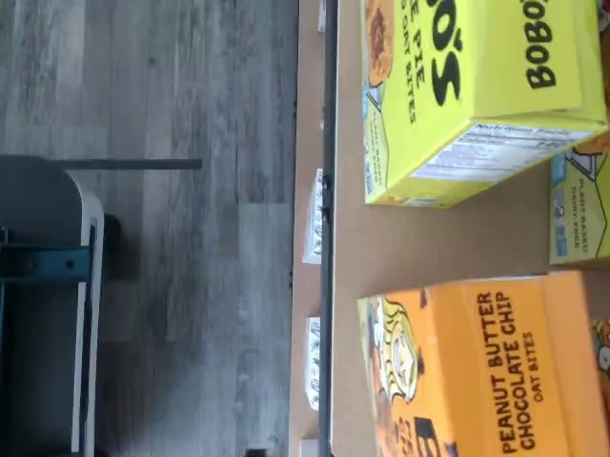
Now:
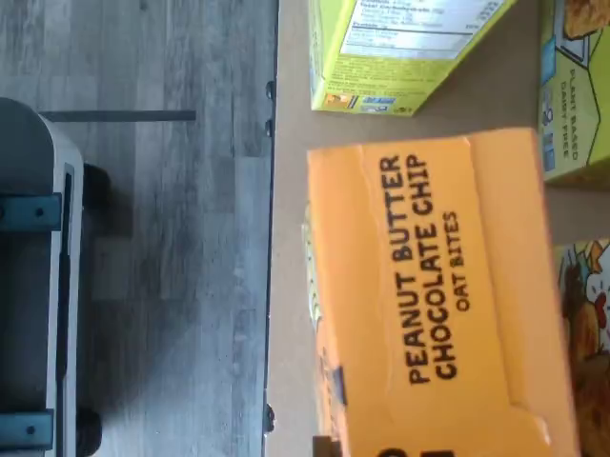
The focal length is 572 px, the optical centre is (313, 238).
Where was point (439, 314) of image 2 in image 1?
[522, 404]
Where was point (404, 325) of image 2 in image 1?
[498, 412]
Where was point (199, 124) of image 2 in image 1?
[205, 172]
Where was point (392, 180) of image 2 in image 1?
[486, 309]
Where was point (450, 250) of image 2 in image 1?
[528, 359]
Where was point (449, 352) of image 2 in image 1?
[529, 431]
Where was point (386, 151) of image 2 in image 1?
[481, 289]
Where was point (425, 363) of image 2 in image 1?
[513, 438]
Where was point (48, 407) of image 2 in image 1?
[73, 450]
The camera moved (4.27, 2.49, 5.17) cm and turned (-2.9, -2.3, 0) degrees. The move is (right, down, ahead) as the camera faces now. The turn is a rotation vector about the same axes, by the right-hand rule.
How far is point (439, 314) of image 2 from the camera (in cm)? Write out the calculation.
Match in image 1: (522, 404)
Lens distortion: small
Without the rotation = (522, 404) rotated by (2.9, 2.3, 0) degrees = (545, 375)
Disparity in x = 545 - 439 = 106 px
Pixels from centre = 545 - 313 = 232 px
Depth = (focal length * move right - pixels from centre * move ahead) / disparity = (572 * 4.27 - 232 * 5.17) / 106 = (2442.44 - 1199.44) / 106 = 1243 / 106 = 11.7 cm
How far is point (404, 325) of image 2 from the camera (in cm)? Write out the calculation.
Match in image 1: (498, 412)
Lens distortion: small
Without the rotation = (498, 412) rotated by (2.9, 2.3, 0) degrees = (521, 383)
Disparity in x = 521 - 404 = 117 px
Pixels from centre = 521 - 313 = 208 px
Depth = (focal length * move right - pixels from centre * move ahead) / disparity = (572 * 4.27 - 208 * 5.17) / 117 = (2442.44 - 1075.36) / 117 = 1367.08 / 117 = 11.7 cm
